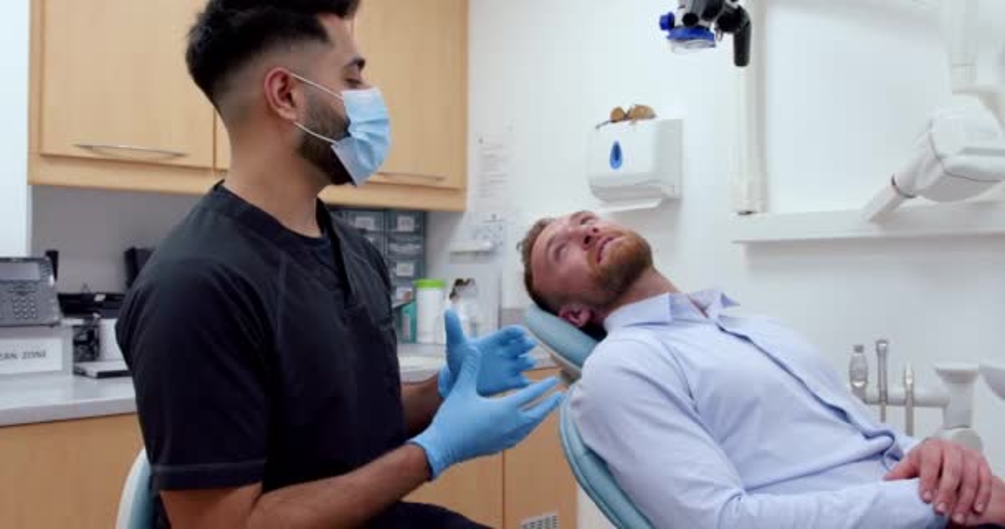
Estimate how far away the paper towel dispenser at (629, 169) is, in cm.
238.5
